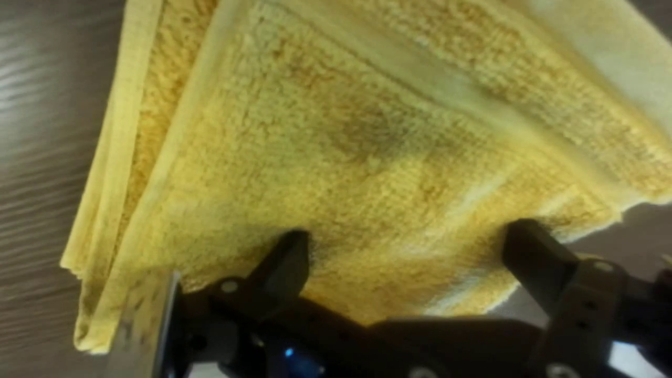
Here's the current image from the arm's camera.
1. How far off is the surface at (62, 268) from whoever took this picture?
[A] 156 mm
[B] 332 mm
[A] 156 mm
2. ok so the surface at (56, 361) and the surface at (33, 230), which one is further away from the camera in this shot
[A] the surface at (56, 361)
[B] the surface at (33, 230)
[A] the surface at (56, 361)
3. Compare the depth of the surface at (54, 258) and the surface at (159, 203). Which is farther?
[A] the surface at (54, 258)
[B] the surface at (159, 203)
[A] the surface at (54, 258)
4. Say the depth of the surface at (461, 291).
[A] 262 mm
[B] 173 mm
[B] 173 mm
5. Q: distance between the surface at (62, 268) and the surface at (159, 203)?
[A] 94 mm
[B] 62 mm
[B] 62 mm
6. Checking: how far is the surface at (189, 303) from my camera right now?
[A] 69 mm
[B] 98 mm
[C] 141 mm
[B] 98 mm
